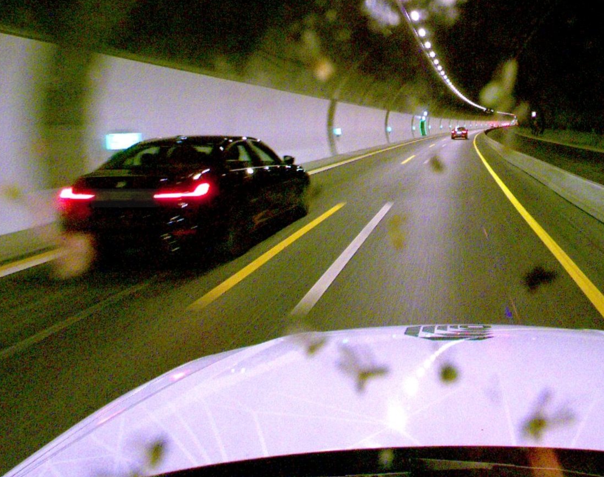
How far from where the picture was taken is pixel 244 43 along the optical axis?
52.3ft

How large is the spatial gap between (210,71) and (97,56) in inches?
180

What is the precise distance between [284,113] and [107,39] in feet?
37.8

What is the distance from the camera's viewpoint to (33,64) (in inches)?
383

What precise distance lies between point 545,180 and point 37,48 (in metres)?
10.7

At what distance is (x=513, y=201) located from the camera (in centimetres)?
1000

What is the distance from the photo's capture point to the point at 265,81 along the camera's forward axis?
19020 millimetres

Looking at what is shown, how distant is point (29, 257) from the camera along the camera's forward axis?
5186 millimetres

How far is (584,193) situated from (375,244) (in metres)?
4.26

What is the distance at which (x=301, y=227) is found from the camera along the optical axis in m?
8.53

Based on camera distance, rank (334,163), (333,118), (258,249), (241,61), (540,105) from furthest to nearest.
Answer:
(540,105)
(333,118)
(334,163)
(241,61)
(258,249)

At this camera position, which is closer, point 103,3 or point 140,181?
point 140,181

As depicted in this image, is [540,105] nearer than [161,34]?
No

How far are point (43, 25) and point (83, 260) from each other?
6.12m

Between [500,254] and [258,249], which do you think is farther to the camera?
[258,249]

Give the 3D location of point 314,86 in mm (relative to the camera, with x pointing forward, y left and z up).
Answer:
(24526, -564, 6828)

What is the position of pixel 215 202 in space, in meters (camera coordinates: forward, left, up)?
(6.25, 0.88, 0.41)

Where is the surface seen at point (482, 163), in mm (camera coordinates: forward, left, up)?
(20513, -7223, 2797)

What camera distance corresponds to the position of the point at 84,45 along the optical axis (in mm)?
10592

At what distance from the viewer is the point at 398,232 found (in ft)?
25.2

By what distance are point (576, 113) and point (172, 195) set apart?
4202cm

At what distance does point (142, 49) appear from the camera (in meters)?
12.1

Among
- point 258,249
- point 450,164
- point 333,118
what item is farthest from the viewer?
point 333,118
